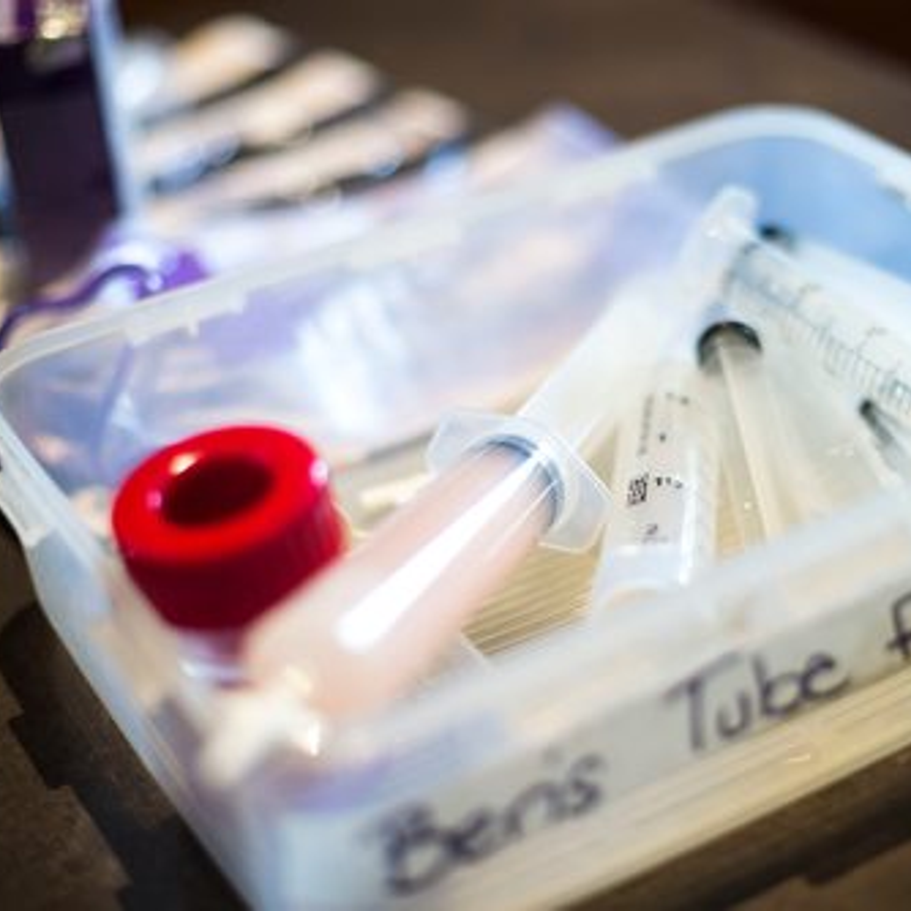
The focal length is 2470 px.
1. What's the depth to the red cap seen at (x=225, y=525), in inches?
Around 20.9 in.
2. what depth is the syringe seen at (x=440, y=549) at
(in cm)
Around 55.6 cm.
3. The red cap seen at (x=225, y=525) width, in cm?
Around 4.7 cm.
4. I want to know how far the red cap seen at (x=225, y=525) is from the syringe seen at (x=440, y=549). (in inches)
Around 2.0 in.
